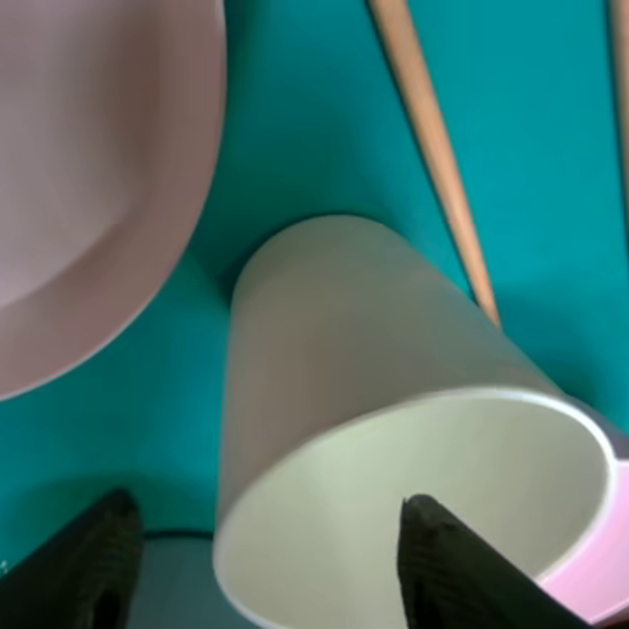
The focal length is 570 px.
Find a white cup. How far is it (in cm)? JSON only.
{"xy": [388, 404], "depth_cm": 8.3}
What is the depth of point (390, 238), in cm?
14.9
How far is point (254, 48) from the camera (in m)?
0.131
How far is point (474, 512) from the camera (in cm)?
13.1
